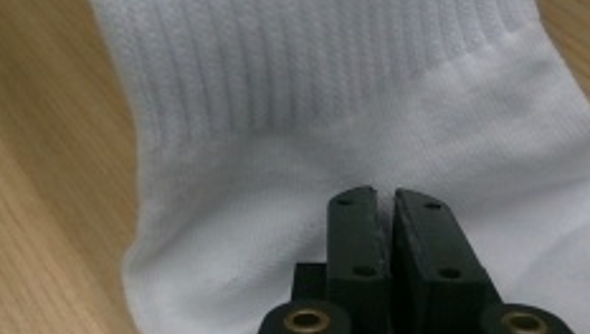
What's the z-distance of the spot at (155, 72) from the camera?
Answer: 9.2 centimetres.
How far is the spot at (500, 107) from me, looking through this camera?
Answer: 10.6 centimetres.
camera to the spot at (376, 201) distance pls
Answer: 9.9 centimetres.
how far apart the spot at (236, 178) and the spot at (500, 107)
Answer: 5.3 centimetres.
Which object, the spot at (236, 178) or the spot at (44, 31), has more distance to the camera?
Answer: The spot at (44, 31).
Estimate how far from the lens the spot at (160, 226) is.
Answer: 10.0 centimetres.
